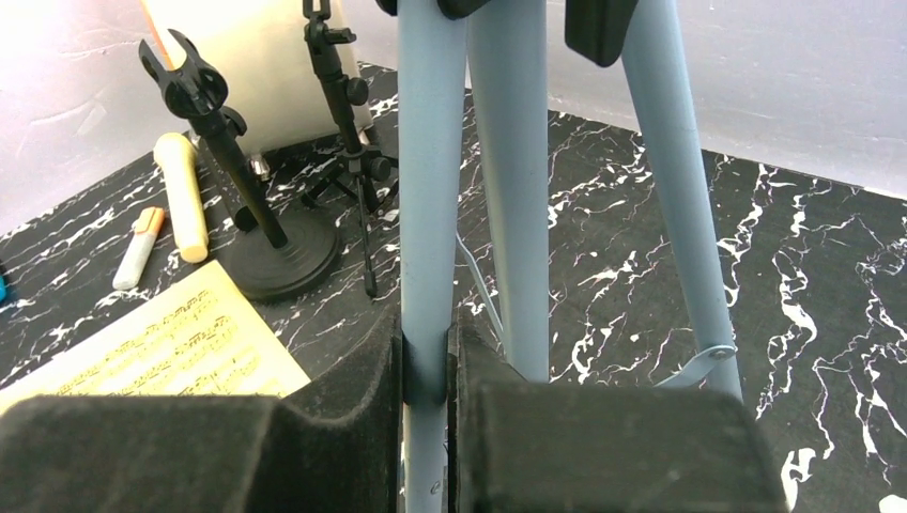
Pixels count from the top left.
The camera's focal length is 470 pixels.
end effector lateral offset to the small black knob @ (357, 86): 2.6 inches left
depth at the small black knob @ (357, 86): 14.4 inches
